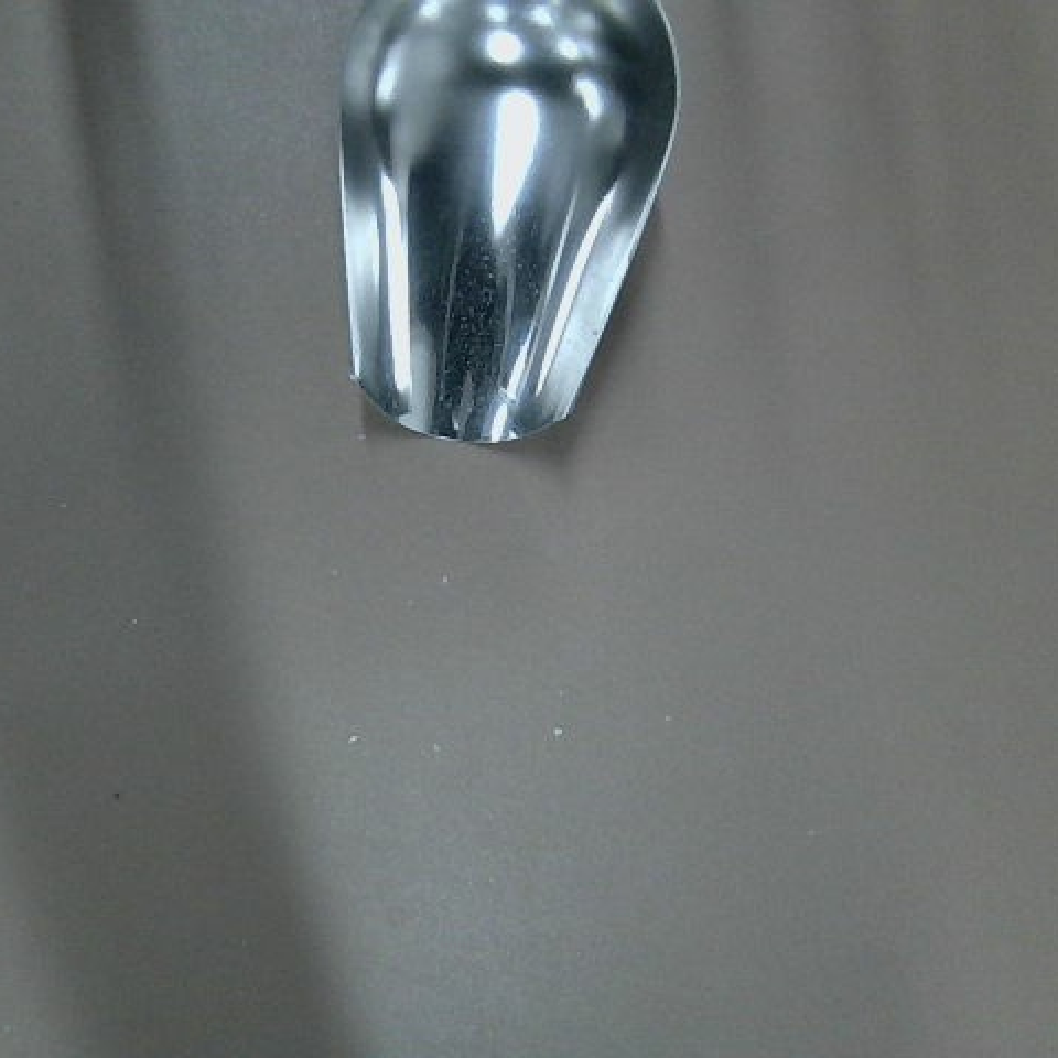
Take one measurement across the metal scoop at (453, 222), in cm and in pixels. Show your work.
Actual size ~ 9.1 cm
Edge pixels: (342, 222), (646, 222)
Apparent size = 646 - 342 = 304 px
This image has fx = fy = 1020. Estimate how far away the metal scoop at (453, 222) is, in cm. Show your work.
Distance = focal length * actual size / apparent size = 1020 * 9.1 / 304 = 30.5 cm
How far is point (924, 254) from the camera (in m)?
0.334
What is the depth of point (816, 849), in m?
0.343
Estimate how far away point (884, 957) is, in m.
0.346
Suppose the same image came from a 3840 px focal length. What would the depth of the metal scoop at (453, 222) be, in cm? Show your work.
Distance = focal length * actual size / apparent size = 3840 * 9.1 / 304 = 114.9 cm
